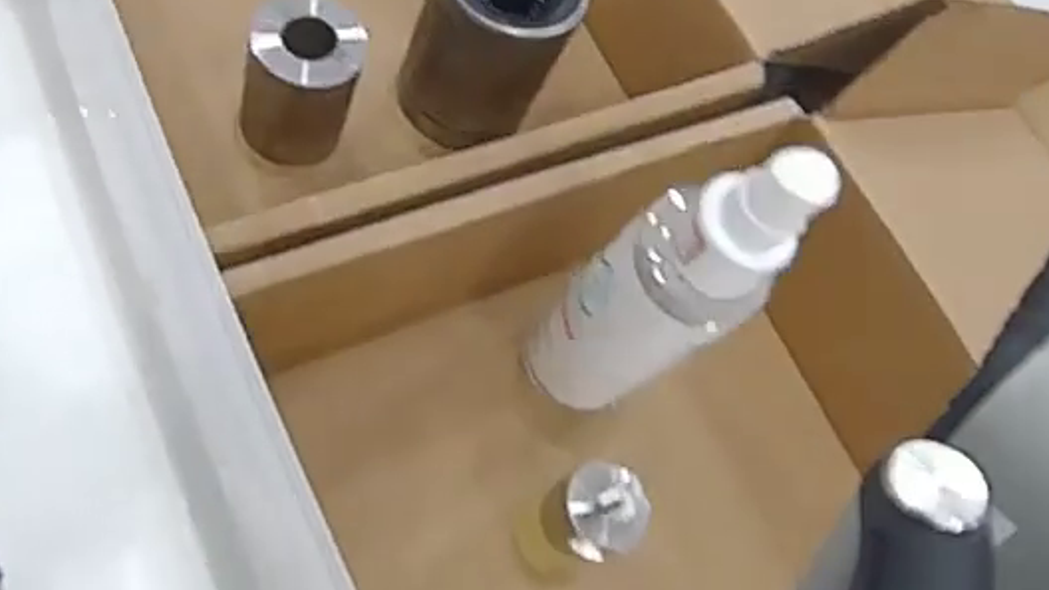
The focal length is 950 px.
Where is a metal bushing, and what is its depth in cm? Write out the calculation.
Pixel: (471, 28)
Edges: (423, 2), (551, 66)
Apparent size = sqrt((551 - 423)^2 + (66 - 2)^2) = 143 px
Physical size ≈ 4.8 cm
Distance = focal length * physical size / apparent size = 950 * 4.8 / 143 = 31.9 cm
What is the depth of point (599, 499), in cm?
26.5
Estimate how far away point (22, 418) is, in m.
0.287
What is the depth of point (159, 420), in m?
0.294
